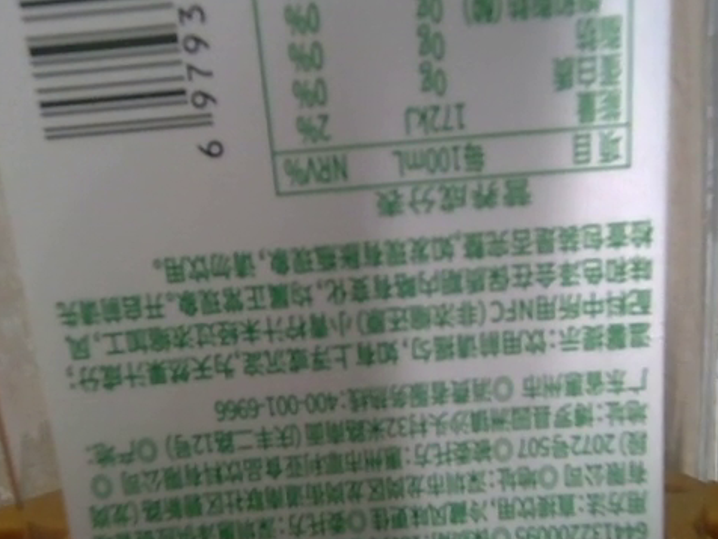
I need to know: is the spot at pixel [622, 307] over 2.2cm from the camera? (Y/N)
Y
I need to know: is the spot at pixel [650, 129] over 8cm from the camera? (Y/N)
N
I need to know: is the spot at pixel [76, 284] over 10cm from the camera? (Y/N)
N
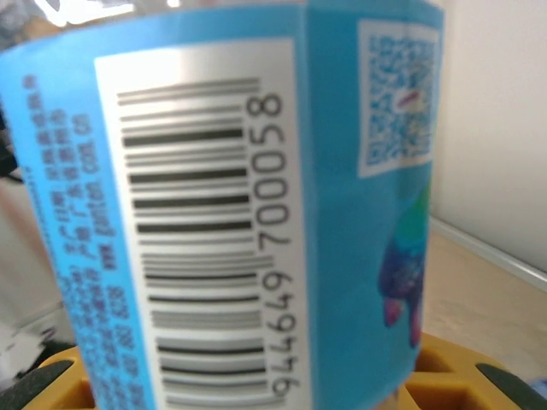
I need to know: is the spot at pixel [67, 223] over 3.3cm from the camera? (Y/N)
Y
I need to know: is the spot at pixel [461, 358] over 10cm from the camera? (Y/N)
N
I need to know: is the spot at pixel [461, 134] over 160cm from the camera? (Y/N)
N
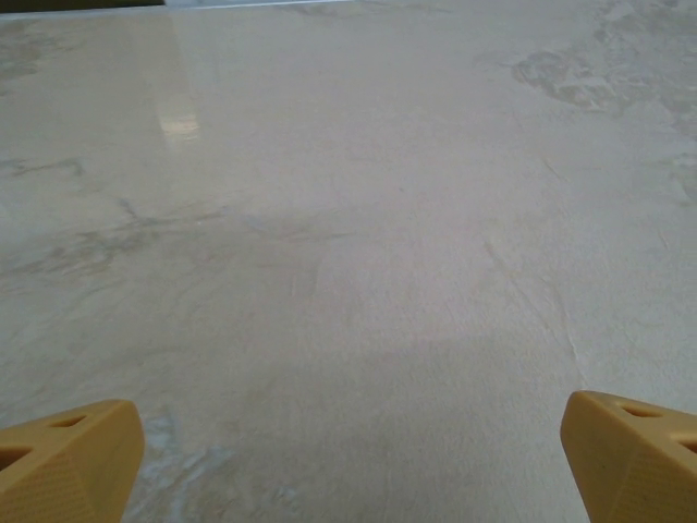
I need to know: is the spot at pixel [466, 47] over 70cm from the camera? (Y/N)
N
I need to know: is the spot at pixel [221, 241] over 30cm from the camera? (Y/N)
N
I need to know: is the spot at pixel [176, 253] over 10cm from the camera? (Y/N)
Y
